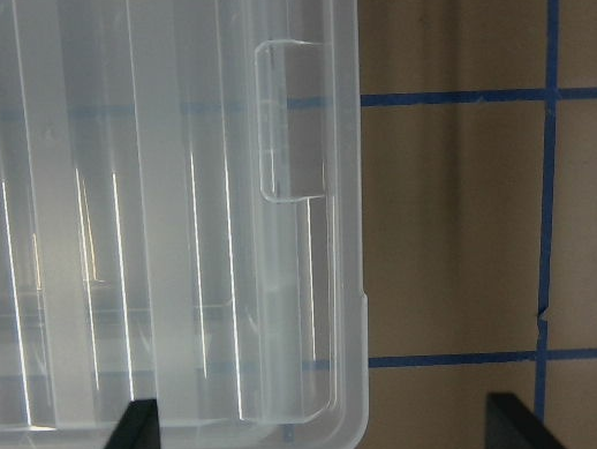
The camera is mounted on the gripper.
A string stretched from pixel (424, 30) to pixel (348, 398) would measure 0.31 m.
When pixel (387, 322) and pixel (348, 398) are compared by distance to the camera, the closer is pixel (348, 398).
Measured from the camera, pixel (469, 16) is 0.46 m away.
